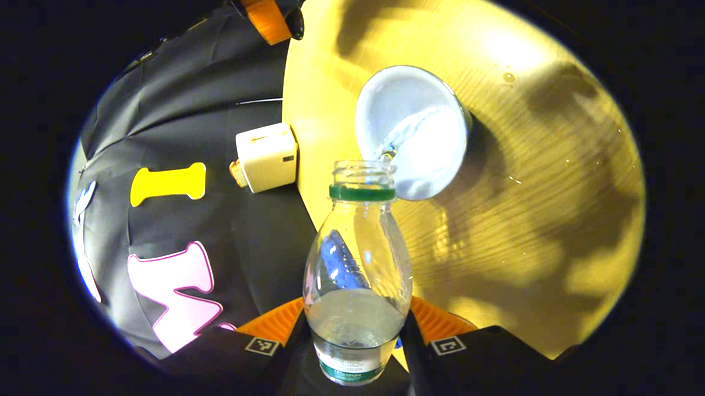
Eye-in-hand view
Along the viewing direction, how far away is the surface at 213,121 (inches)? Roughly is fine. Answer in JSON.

{"result_in": 17}

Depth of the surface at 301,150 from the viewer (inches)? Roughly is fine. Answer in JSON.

{"result_in": 19}

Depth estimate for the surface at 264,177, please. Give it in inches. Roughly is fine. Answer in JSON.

{"result_in": 20}

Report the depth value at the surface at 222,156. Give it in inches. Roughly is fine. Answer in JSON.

{"result_in": 18}

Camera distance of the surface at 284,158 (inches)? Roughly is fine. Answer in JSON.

{"result_in": 19}

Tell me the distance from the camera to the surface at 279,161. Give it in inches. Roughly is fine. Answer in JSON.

{"result_in": 19}

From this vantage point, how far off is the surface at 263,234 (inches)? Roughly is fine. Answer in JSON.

{"result_in": 19}

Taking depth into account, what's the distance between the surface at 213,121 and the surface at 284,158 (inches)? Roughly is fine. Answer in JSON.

{"result_in": 11}

